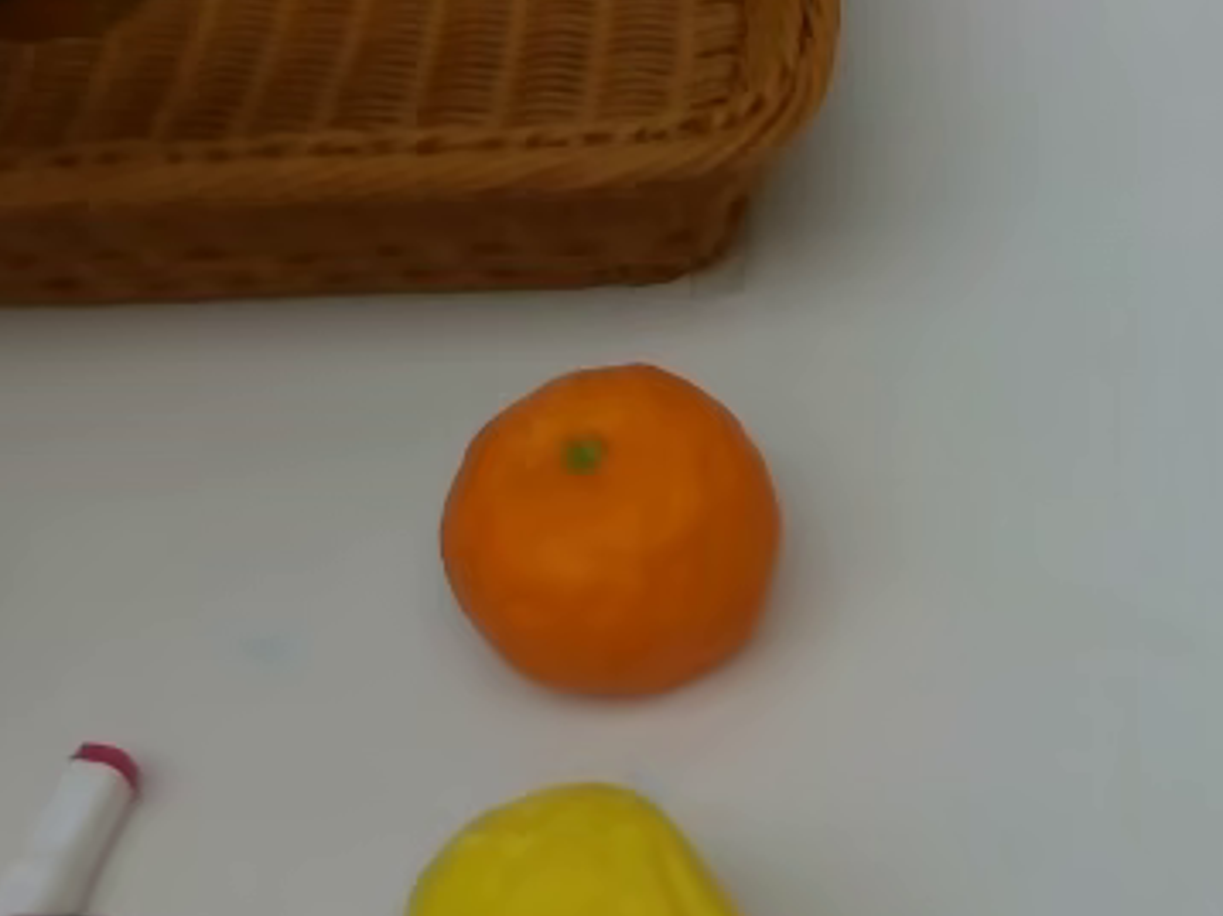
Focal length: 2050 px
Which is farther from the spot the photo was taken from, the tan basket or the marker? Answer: The tan basket.
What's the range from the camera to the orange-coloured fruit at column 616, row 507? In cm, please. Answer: 41.7 cm.
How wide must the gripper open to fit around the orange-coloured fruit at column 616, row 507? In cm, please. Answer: 6.9 cm.
